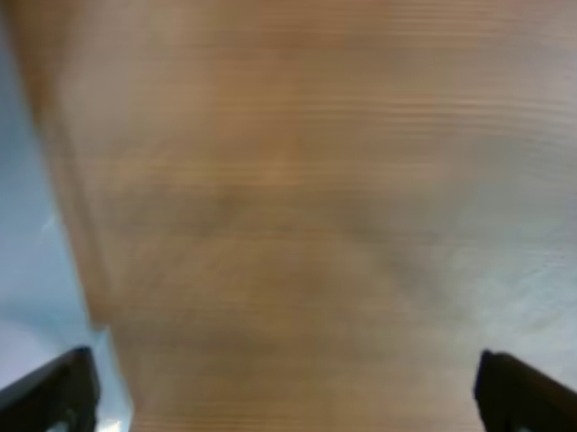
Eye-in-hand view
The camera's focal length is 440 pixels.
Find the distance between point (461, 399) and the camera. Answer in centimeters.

22.0 centimeters.

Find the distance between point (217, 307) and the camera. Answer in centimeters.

20.3 centimeters.

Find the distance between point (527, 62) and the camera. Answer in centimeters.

15.4 centimeters.

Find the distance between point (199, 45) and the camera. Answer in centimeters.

15.7 centimeters.

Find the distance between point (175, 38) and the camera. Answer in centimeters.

15.7 centimeters.

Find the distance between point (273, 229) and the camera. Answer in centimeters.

18.6 centimeters.

